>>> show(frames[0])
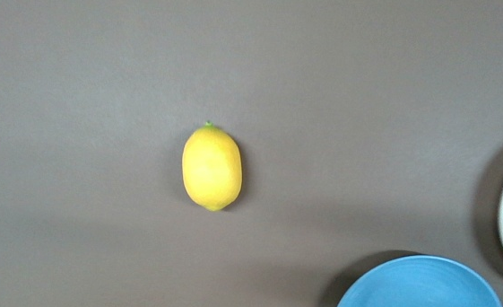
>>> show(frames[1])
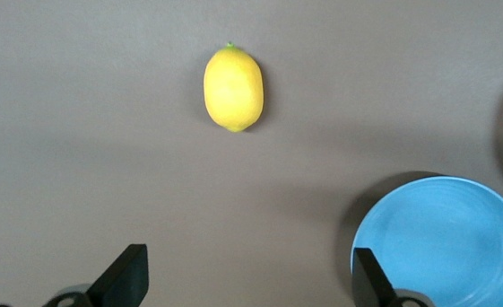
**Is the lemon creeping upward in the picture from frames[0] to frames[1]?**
Yes.

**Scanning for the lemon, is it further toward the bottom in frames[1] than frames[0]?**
No.

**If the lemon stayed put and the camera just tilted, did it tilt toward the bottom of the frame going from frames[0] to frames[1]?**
Yes.

